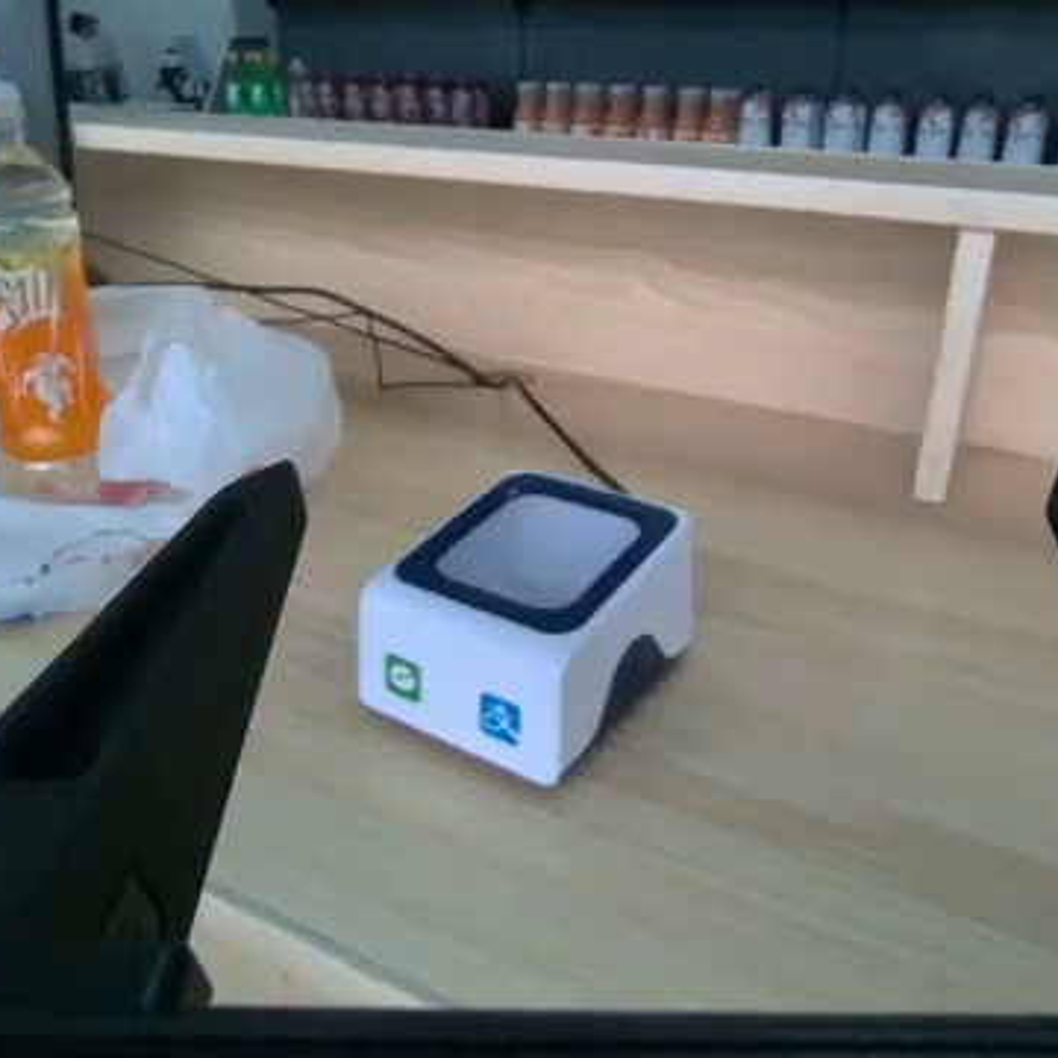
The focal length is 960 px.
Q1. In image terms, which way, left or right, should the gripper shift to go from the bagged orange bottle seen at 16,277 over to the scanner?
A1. right

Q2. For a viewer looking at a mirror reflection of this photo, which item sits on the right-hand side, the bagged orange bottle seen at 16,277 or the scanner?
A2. the bagged orange bottle

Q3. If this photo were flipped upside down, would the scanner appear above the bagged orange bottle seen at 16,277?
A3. yes

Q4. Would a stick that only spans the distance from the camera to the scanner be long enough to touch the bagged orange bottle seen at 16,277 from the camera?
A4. no

